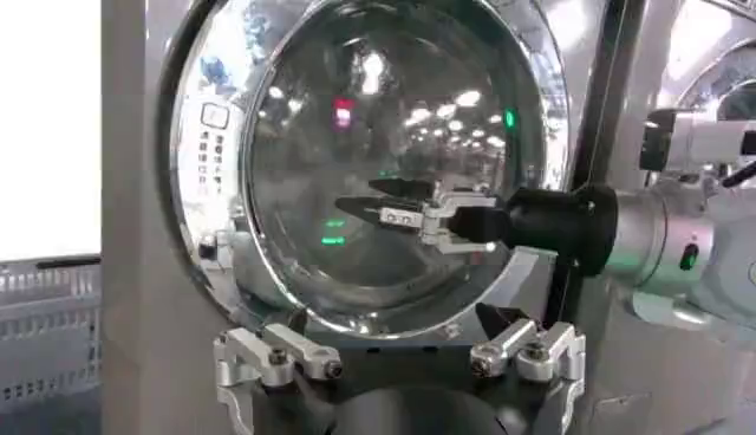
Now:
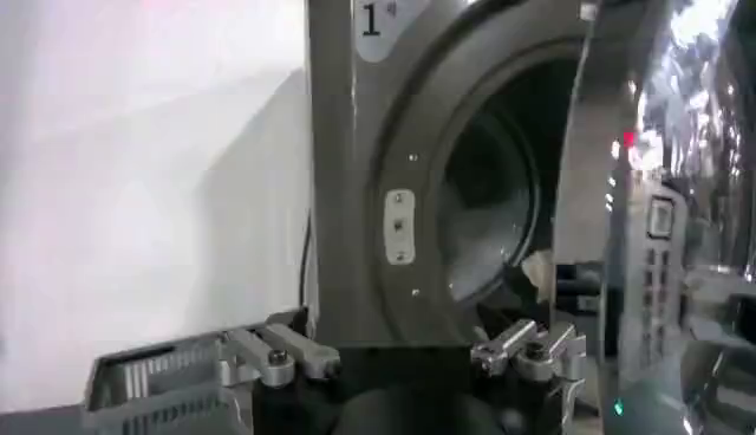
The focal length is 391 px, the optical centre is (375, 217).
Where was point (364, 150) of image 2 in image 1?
[158, 52]
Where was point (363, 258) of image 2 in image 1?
[151, 169]
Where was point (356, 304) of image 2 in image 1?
[140, 217]
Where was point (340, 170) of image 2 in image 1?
[130, 70]
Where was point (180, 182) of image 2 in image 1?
out of view
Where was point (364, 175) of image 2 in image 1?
[157, 80]
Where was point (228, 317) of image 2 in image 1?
[55, 242]
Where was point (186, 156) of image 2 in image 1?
out of view
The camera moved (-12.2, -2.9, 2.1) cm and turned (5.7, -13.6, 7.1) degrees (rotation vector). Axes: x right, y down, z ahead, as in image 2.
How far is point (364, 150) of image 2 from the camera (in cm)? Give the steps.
In image 1: (158, 52)
Lens distortion: small
Without the rotation = (158, 52) rotated by (-5.7, 13.6, -7.1) degrees = (258, 128)
Shift in x = 258 - 364 = -106 px
Pixels from centre = 258 - 375 = -117 px
Depth = (focal length * move right - pixels from centre * move ahead) / shift = (391 * (-12.2) - (-117) * 2.1) / (-106) = (-4770.2 - (-245.7)) / (-106) = -4524.5 / (-106) = 42.7 cm
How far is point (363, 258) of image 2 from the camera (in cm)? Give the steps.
In image 1: (151, 169)
Lens distortion: small
Without the rotation = (151, 169) rotated by (-5.7, 13.6, -7.1) degrees = (260, 231)
Shift in x = 260 - 363 = -103 px
Pixels from centre = 260 - 375 = -115 px
Depth = (focal length * move right - pixels from centre * move ahead) / shift = (391 * (-12.2) - (-115) * 2.1) / (-103) = (-4770.2 - (-241.5)) / (-103) = -4528.7 / (-103) = 44.0 cm
